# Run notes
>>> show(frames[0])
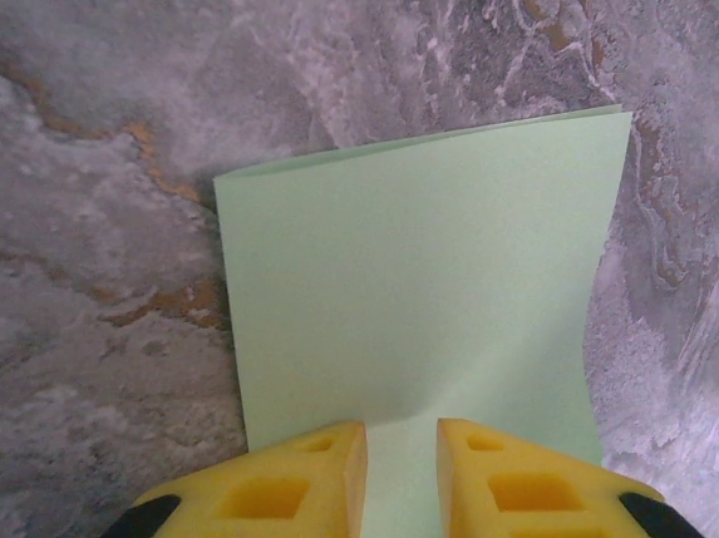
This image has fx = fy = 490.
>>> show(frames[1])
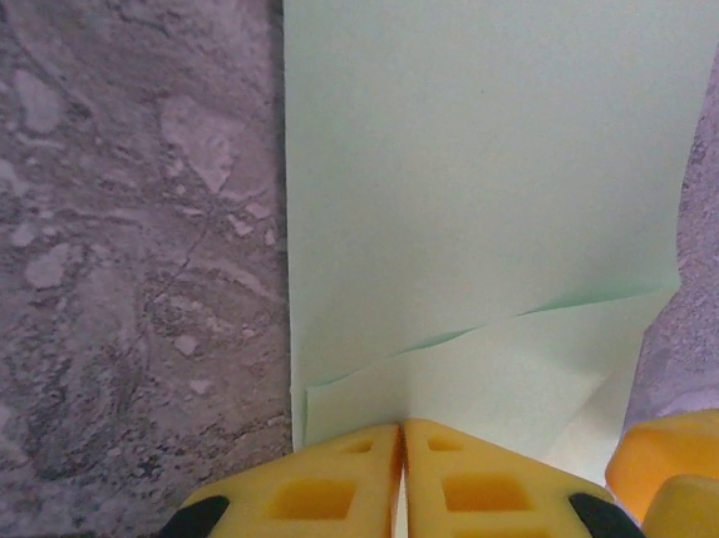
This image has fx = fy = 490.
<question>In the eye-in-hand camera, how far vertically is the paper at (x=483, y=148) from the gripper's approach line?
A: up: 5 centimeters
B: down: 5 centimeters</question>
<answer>A: up: 5 centimeters</answer>
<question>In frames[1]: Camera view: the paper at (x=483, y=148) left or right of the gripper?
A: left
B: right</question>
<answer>B: right</answer>
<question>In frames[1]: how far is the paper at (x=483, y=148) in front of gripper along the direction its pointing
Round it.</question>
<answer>1 centimeter</answer>
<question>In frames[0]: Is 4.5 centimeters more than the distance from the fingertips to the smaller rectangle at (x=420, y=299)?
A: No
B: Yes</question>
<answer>B: Yes</answer>
